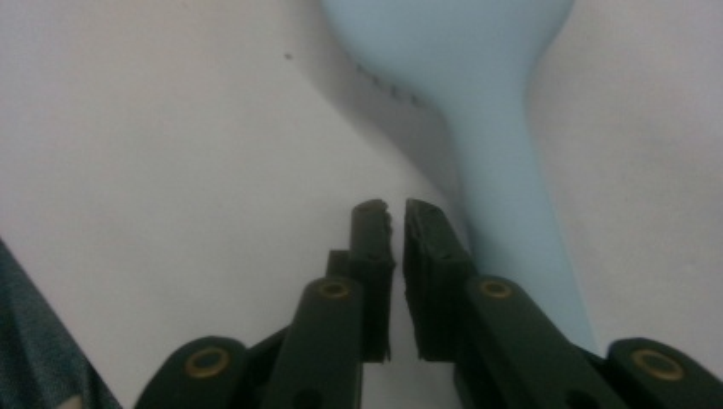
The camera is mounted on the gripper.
Q: More than 200 mm between the camera and the surface at (575, 224)? (yes/no)
A: No
Q: whats closer to the camera the surface at (529, 259) or the surface at (109, 58)
A: The surface at (529, 259)
Q: Which of the two, the surface at (640, 84) or the surface at (619, 351), is further from the camera?
A: The surface at (640, 84)
Q: What is the distance between the camera and the surface at (138, 184)?
A: 133 mm
Q: Could you estimate how far the surface at (273, 316) is from the camera?
A: 126 mm
Q: Please compute the straight-line distance between the surface at (138, 184) and the surface at (109, 58).
A: 51 mm
